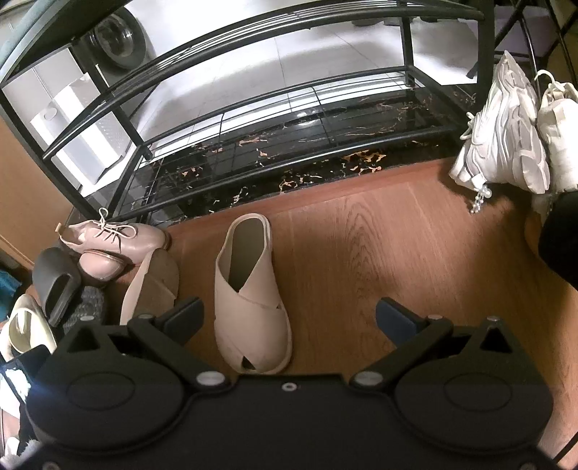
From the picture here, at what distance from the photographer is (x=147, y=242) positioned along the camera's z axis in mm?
427

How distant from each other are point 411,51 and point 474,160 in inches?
16.85

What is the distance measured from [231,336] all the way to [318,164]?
32.5cm

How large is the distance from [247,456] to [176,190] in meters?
0.585

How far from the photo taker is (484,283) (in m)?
0.267

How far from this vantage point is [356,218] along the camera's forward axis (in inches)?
14.89

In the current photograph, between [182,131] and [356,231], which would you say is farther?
[182,131]

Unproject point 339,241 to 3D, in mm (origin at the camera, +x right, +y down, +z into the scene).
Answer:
(68, 9, 365)

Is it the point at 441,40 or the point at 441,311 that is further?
the point at 441,40

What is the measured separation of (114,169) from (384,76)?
0.899m

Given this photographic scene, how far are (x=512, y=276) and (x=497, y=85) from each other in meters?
0.256

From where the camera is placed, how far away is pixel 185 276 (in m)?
0.403

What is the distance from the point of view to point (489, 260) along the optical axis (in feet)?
0.920

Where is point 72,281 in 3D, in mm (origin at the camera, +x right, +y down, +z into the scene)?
(-350, 75, 325)

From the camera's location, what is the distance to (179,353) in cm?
6.4

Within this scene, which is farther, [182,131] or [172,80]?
[172,80]

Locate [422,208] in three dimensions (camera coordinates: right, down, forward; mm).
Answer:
(193, -39, 356)

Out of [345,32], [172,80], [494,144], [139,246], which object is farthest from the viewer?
[172,80]

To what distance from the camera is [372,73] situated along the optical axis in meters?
0.551

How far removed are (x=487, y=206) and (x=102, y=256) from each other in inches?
24.57

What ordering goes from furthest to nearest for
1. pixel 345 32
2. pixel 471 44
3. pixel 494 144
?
pixel 345 32 > pixel 471 44 > pixel 494 144

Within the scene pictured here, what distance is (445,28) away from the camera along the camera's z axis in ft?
2.890

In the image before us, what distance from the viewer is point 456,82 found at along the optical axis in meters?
0.547
